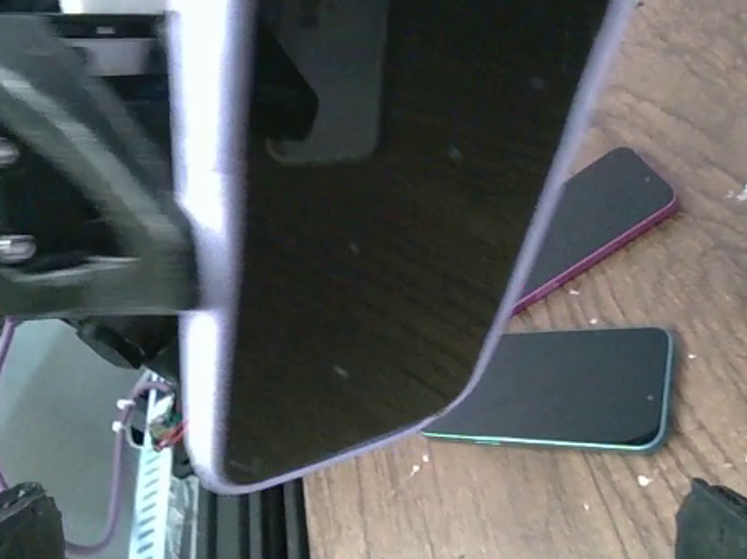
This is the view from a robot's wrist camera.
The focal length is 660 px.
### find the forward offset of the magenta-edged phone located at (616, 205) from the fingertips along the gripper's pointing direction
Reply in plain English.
Estimated 32.4cm.

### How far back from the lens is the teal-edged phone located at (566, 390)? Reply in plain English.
Its depth is about 35.9cm.

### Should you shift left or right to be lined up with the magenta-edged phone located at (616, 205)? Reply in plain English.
Right!

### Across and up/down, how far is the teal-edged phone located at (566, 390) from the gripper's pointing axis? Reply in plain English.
You'd move 10.8cm to the right and 13.1cm down.

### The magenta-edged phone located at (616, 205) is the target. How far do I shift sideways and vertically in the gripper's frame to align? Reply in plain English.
It's 15.5cm to the right and 5.5cm down.

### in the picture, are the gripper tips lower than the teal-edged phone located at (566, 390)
Yes.

